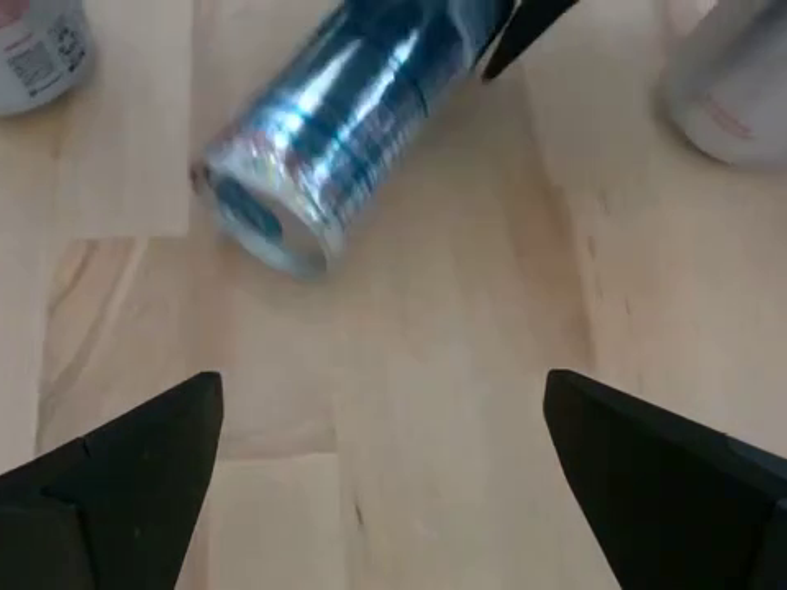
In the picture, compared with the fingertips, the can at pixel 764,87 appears higher.
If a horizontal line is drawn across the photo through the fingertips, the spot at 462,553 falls below it.
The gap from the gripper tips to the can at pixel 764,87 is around 0.177 meters.
